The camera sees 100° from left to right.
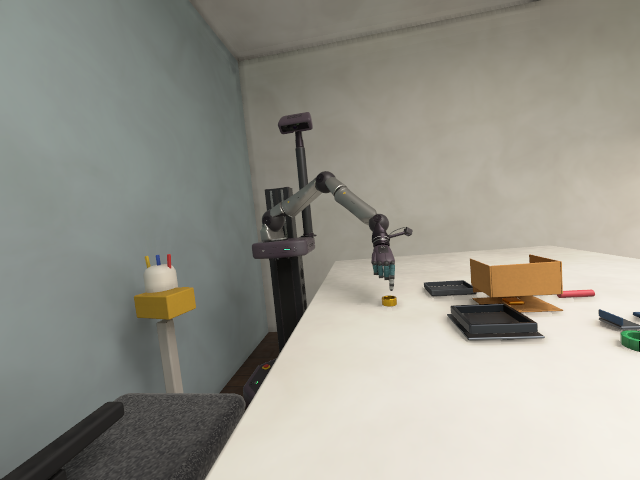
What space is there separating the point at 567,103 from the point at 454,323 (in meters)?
2.640

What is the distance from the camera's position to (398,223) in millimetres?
2521

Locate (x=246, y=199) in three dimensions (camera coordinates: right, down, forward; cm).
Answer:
(-69.2, -38.1, 254.9)

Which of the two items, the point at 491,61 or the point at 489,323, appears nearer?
the point at 489,323

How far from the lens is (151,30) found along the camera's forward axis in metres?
1.493

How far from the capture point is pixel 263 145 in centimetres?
265.2

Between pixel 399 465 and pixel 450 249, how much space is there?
94.72 inches

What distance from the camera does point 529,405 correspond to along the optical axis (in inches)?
16.25

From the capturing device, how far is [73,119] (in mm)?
1036

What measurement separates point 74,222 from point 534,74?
3.247m

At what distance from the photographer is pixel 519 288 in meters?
0.746

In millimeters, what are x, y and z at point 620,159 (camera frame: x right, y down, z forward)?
(2453, -657, 2212)

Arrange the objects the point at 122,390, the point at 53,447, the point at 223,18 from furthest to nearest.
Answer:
the point at 223,18
the point at 122,390
the point at 53,447

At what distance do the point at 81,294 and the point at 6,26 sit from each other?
35.32 inches

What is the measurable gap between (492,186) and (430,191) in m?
0.517

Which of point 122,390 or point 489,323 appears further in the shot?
point 122,390

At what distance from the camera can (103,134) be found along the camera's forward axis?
3.789ft

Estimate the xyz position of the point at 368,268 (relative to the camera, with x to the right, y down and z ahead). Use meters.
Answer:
(0.289, 0.170, 1.613)

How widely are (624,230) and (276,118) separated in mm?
3164

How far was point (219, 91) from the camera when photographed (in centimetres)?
220.6

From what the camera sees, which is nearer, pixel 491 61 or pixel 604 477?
pixel 604 477

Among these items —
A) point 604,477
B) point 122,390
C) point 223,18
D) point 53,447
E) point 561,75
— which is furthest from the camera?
point 561,75

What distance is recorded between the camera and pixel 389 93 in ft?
7.994
